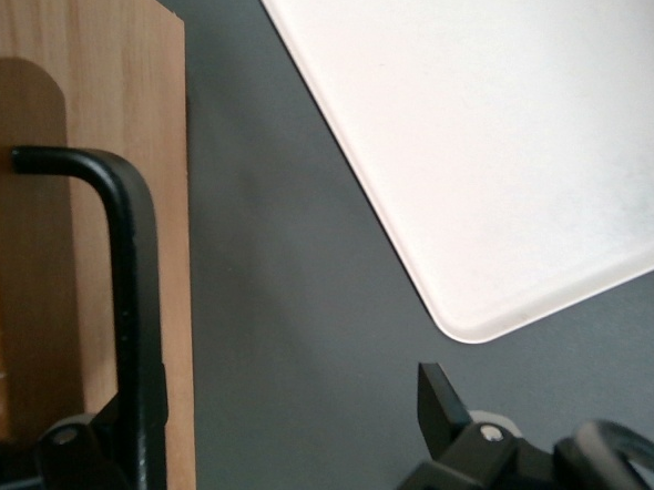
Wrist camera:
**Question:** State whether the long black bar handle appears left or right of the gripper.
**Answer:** left

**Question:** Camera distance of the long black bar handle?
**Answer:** 11.2 cm

